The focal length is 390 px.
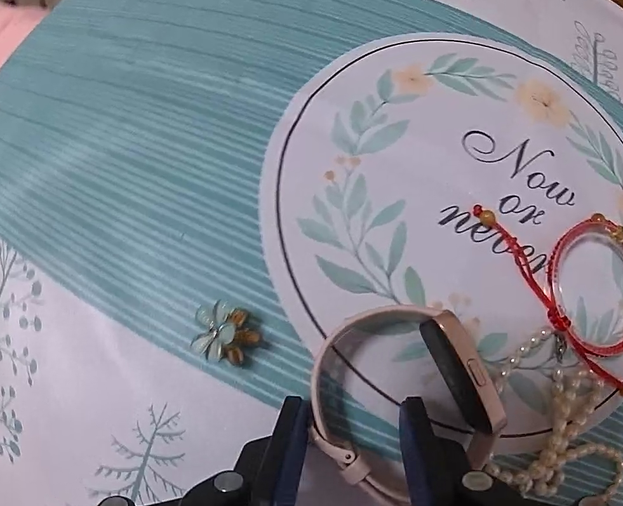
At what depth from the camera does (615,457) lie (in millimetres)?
111

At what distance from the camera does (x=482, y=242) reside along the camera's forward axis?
0.143 meters

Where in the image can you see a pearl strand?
(562, 442)

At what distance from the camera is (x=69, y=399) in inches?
5.02

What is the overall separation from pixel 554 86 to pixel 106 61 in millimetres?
248

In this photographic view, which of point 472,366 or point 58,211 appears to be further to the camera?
point 58,211

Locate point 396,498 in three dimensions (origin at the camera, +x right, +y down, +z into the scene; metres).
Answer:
(0.027, 0.083, 0.111)

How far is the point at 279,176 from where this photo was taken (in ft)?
0.502

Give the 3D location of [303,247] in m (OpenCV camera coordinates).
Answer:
(-0.003, -0.002, 0.144)

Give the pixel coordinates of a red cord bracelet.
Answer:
(604, 290)

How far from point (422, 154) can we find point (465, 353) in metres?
0.085

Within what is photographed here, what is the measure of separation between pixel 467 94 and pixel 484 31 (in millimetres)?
60

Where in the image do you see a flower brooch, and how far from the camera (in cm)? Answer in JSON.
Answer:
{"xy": [227, 334], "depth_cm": 13.3}

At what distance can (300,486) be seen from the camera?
11.7cm

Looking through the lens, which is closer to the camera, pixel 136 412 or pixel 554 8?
pixel 136 412

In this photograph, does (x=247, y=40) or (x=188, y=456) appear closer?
(x=188, y=456)

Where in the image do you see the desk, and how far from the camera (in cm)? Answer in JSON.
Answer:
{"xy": [112, 169], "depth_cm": 15.7}

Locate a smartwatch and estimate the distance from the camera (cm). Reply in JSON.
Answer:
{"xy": [416, 385], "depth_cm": 12.7}

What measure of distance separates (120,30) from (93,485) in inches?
9.36

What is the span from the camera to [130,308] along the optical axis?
13.8 centimetres

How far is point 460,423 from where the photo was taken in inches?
4.83

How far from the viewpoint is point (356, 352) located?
0.132 m
